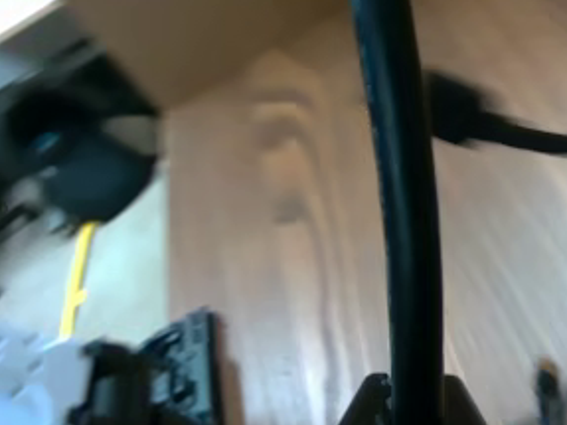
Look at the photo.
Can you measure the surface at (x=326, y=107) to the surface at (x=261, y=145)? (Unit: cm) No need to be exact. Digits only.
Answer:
9
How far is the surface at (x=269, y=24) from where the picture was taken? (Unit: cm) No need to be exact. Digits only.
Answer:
90
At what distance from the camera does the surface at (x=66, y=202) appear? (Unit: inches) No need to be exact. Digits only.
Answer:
92
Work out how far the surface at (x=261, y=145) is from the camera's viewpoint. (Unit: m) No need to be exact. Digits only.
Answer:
0.80
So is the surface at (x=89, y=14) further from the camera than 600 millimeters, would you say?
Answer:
yes
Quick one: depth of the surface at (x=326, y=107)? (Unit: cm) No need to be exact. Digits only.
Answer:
78
